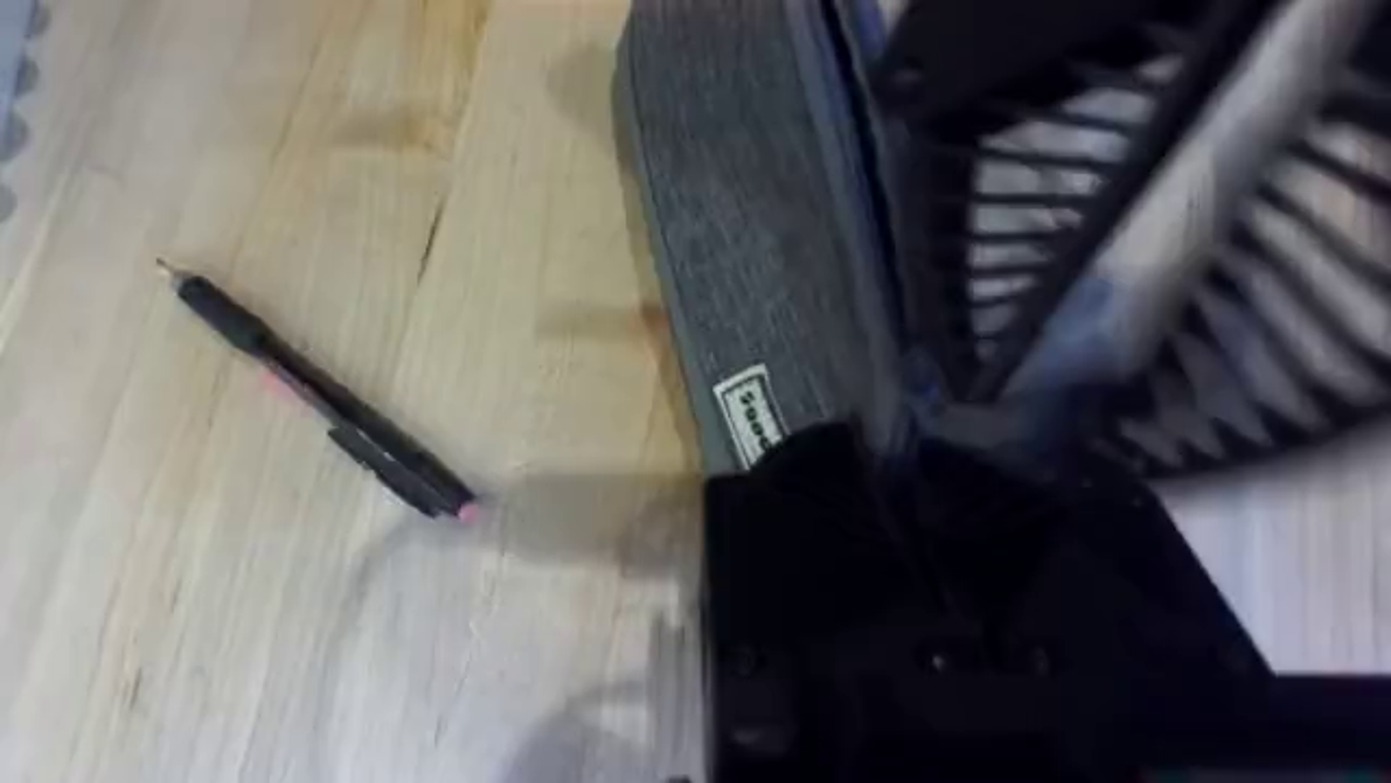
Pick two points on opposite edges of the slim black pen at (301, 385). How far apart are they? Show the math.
Actual span ≈ 14.3 cm
Opposite edges: (165, 278), (470, 519)
Span in pixels = √((470 − 165)² + (519 − 278)²) = 389 px
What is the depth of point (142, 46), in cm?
30.6
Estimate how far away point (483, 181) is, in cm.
29.4
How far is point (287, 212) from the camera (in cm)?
29.0
